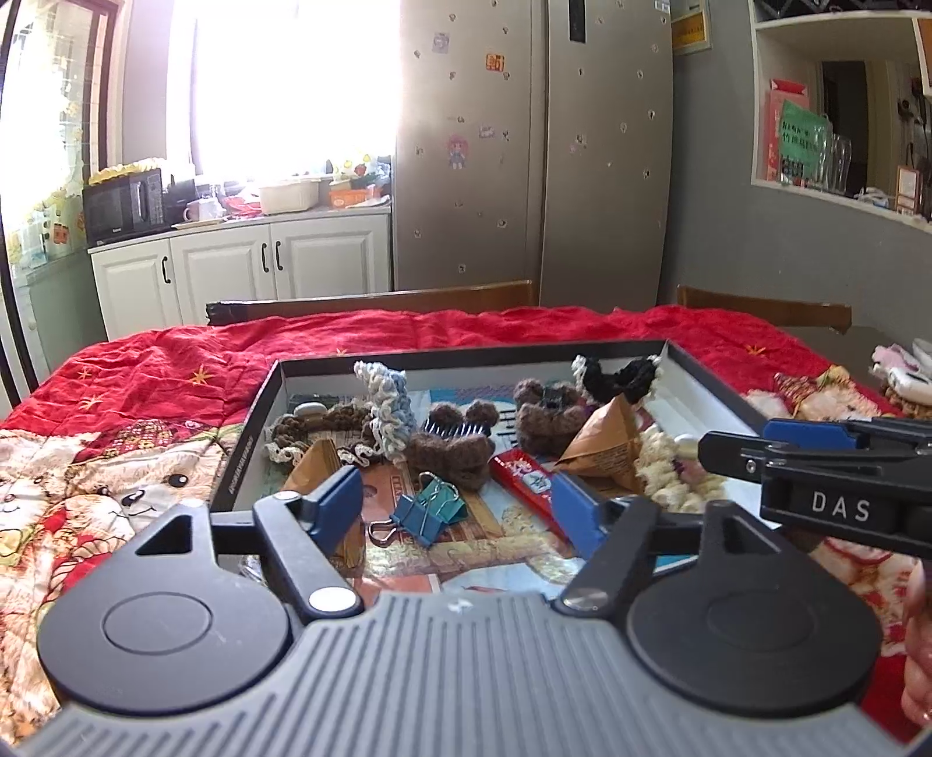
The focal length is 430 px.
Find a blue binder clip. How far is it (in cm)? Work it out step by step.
Pixel: (438, 505)
Edges: (398, 498), (437, 538)
Apparent size = √((437 − 398)² + (538 − 498)²) = 56 px
True size ≈ 2.7 cm
Distance = focal length × true size / apparent size = 430 × 2.7 / 56 = 20.7 cm
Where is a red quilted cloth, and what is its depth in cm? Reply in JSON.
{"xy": [189, 379], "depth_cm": 33.6}
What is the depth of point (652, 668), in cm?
4.3
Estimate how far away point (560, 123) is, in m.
1.124
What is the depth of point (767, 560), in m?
0.060
